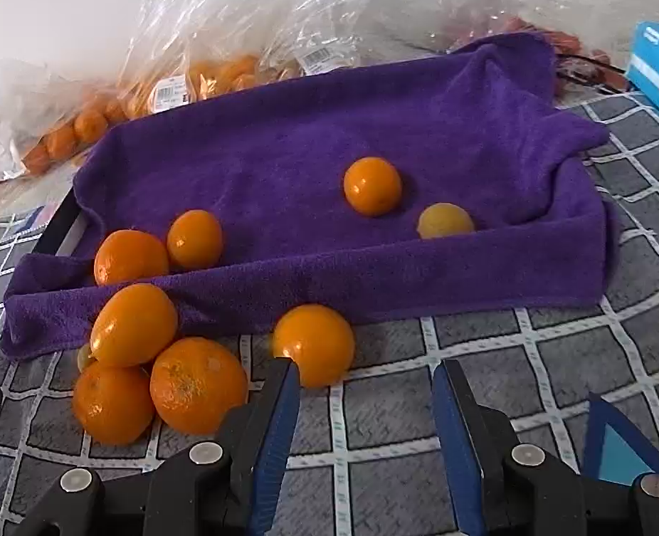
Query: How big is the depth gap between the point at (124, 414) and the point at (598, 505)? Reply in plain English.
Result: Roughly 10.4 cm.
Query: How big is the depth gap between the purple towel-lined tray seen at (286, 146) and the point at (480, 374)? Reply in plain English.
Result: Roughly 14.9 cm.
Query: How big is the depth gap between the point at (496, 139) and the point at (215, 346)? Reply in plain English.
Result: Roughly 9.2 cm.
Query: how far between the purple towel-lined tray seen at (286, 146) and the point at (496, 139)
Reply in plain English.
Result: My estimate is 15.0 cm.
